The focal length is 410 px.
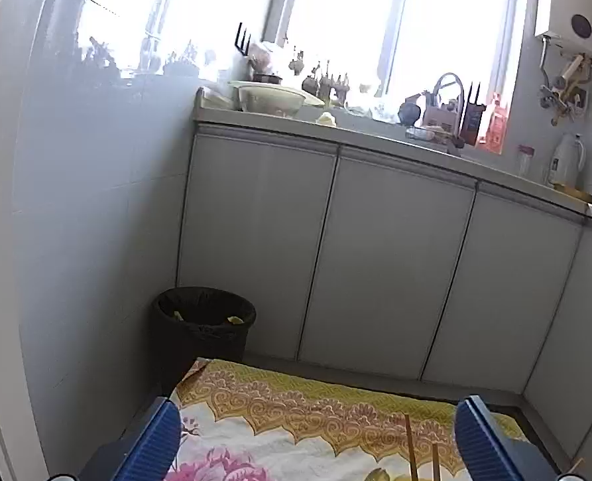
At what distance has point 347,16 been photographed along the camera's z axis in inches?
64.39

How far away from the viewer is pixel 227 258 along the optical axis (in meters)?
1.16

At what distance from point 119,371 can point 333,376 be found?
2.161ft

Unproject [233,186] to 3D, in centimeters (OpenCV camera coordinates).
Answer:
(-17.2, -15.2, 111.9)

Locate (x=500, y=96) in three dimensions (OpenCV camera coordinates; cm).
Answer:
(88.8, -67.2, 158.9)

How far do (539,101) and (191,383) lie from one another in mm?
1737

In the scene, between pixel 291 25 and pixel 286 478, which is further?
pixel 291 25

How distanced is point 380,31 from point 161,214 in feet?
4.24

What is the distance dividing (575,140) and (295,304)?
4.457 ft

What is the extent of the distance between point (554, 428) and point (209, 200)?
48.97 inches

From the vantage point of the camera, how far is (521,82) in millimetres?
1497

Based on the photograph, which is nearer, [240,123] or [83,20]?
[83,20]

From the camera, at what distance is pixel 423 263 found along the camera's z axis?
3.719ft

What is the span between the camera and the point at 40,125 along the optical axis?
17.56 inches

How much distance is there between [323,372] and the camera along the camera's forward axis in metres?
1.22

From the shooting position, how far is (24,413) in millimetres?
307

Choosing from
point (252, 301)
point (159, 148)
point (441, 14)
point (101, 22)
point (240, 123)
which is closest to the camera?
point (101, 22)

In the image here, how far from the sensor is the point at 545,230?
1.08 meters

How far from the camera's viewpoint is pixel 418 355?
119.8cm

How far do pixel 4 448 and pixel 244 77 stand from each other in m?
1.50

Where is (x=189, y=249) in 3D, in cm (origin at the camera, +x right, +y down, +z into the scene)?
(-31.0, 2.2, 116.5)

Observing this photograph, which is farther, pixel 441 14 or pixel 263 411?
pixel 441 14

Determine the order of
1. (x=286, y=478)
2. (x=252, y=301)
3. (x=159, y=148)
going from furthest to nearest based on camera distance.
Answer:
(x=252, y=301), (x=159, y=148), (x=286, y=478)
